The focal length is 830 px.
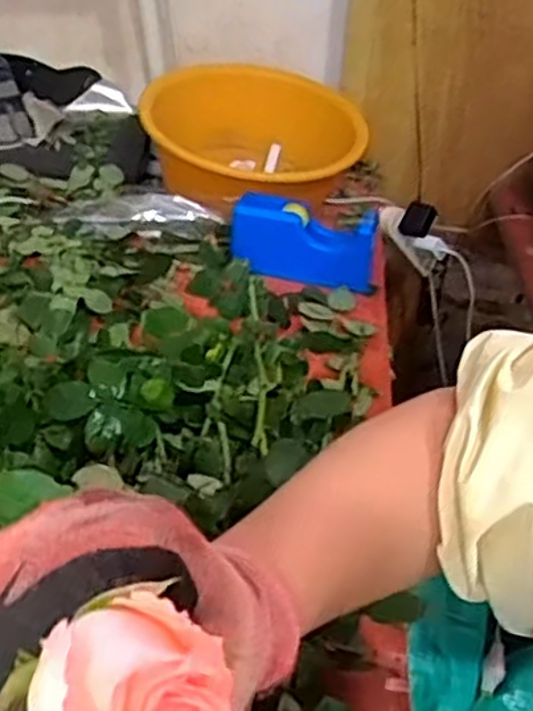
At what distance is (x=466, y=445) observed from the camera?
1.241 ft

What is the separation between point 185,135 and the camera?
1493 mm

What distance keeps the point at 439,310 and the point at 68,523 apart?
160.7 centimetres

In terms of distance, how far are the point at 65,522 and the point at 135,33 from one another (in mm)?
1532

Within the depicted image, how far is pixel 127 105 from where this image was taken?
5.402 ft

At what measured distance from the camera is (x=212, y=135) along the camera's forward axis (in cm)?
150.2

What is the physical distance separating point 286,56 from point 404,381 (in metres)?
0.72

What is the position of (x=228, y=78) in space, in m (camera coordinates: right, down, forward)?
(-0.067, -0.487, 1.437)

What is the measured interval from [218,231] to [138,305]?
219 millimetres

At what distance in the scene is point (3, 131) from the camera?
1415mm

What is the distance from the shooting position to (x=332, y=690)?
0.65 meters

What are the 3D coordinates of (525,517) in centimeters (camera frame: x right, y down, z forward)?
(11.0, 6.8, 36.1)

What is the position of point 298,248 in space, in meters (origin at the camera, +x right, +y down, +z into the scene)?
(0.046, -0.156, 1.200)

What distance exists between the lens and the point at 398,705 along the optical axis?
664 mm

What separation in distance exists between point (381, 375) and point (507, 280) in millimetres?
809

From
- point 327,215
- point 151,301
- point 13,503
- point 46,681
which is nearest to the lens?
point 46,681

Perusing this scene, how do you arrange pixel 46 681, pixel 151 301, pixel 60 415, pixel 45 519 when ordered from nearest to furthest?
pixel 46 681, pixel 45 519, pixel 60 415, pixel 151 301

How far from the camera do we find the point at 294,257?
120.3cm

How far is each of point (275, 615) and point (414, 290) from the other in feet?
4.94

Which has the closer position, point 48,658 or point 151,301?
point 48,658

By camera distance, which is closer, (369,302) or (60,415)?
(60,415)

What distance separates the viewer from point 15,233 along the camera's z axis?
124.8 centimetres
